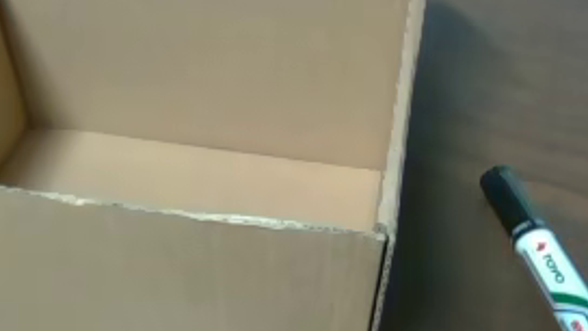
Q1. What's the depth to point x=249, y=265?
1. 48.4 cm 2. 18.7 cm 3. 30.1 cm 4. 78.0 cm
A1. 2. 18.7 cm

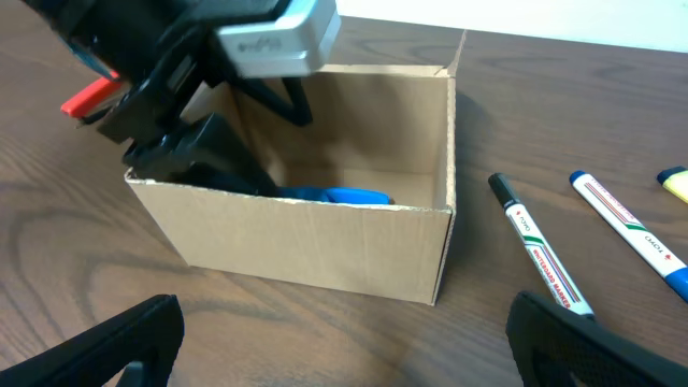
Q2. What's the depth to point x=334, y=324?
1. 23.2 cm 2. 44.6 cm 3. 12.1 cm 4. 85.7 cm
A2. 1. 23.2 cm

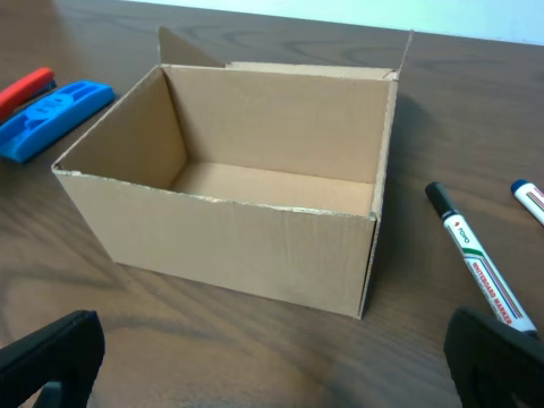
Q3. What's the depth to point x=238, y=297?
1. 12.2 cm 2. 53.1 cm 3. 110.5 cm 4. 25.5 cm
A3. 4. 25.5 cm

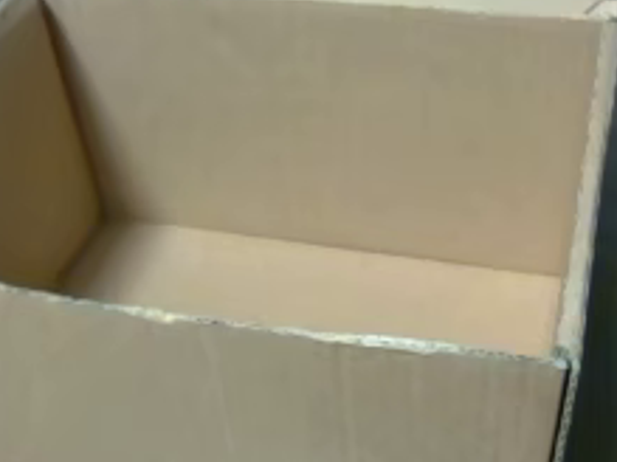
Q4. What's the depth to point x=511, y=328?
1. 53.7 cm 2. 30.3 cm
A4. 2. 30.3 cm

